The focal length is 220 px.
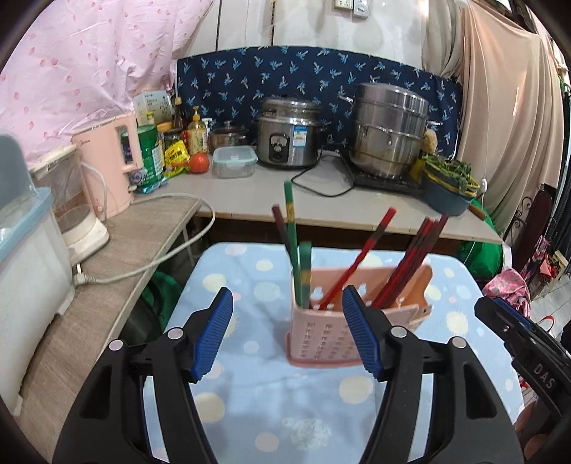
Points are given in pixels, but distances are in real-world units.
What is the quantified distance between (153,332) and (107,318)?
0.31 metres

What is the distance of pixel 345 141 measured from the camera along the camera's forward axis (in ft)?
3.31

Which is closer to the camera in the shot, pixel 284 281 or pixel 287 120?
pixel 284 281

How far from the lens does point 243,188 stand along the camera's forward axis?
0.65 meters

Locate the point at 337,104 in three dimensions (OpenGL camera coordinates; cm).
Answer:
(23.4, 58.7, -87.4)

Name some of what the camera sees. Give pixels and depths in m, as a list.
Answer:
- counter [267,193]: 0.630 m
- spotted blue cloth [271,385]: 0.247 m
- pink perforated plastic holder [321,335]: 0.221 m

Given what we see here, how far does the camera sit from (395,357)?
0.208 feet

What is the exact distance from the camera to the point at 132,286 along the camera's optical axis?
0.28 meters

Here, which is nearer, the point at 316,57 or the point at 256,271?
the point at 256,271

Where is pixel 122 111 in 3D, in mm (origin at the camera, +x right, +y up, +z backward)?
(-615, 449, -558)

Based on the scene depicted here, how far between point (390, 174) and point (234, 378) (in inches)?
28.67

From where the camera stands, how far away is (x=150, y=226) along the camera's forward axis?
1.370 ft

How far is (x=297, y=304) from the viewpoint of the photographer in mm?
204

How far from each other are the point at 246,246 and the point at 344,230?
0.27m

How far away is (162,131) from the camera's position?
0.73 meters

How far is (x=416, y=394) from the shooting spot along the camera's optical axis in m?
0.04

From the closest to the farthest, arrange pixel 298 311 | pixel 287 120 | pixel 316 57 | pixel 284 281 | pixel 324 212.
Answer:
pixel 298 311 < pixel 284 281 < pixel 324 212 < pixel 287 120 < pixel 316 57

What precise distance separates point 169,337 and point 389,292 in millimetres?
246
